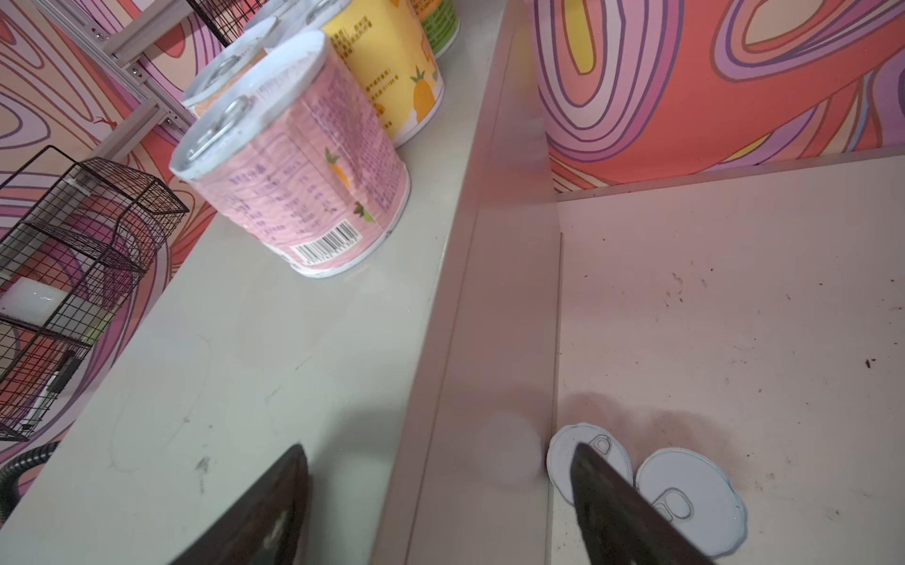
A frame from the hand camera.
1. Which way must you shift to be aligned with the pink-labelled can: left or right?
The answer is left.
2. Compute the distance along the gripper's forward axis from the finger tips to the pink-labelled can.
5.0 cm or so.
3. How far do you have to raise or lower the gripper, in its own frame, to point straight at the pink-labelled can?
Move 7.5 cm up.
